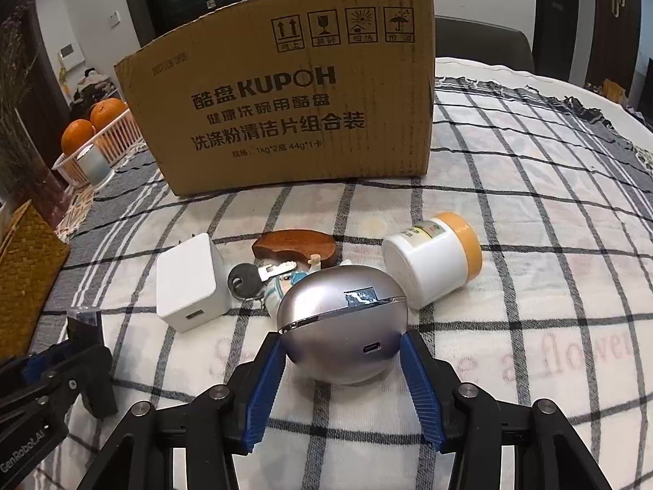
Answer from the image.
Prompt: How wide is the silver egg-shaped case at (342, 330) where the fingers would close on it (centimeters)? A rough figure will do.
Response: 5 cm.

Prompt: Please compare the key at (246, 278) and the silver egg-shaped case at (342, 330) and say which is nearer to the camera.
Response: The silver egg-shaped case.

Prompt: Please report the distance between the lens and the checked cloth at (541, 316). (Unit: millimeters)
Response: 132 mm.

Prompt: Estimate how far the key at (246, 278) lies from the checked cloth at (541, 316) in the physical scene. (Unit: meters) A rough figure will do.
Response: 0.18 m.

